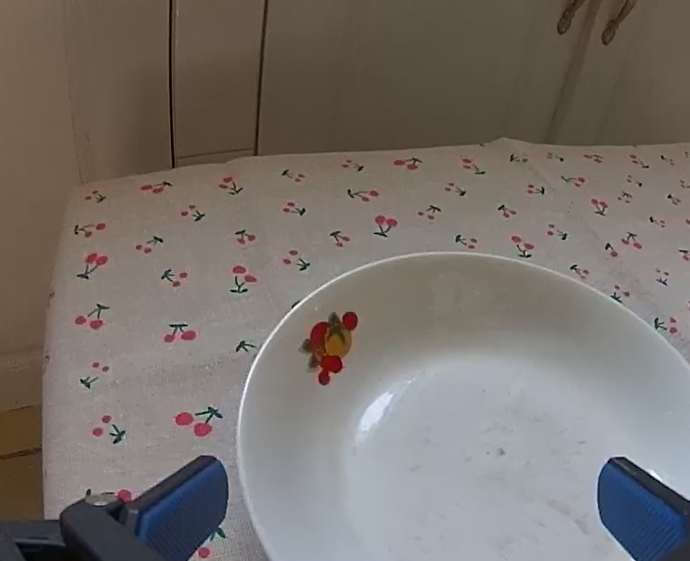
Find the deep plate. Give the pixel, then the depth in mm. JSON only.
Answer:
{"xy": [476, 440], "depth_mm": 223}

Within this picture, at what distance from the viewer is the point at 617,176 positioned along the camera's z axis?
395 millimetres

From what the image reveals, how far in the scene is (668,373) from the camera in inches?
8.62

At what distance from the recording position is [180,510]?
119mm

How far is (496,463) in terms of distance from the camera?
216 mm

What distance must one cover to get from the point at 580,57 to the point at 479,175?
411 mm

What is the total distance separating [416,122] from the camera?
2.154 feet

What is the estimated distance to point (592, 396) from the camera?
23.9cm

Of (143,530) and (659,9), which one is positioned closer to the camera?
(143,530)

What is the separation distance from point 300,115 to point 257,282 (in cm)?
37.1

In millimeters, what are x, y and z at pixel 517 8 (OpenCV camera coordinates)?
(180, -302, 594)

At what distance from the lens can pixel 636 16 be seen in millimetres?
636

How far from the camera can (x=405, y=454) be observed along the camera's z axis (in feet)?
0.708

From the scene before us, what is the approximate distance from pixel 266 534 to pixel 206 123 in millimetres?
491

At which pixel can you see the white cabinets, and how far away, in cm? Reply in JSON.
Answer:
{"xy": [438, 20], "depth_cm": 57.8}

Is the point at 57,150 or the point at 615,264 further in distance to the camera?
the point at 57,150

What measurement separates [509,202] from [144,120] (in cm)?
36.9

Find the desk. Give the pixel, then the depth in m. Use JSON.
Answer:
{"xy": [161, 231], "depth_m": 0.295}

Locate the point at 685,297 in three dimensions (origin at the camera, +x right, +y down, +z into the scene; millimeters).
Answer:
(193, 8, 304)

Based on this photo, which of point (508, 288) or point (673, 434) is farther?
point (508, 288)
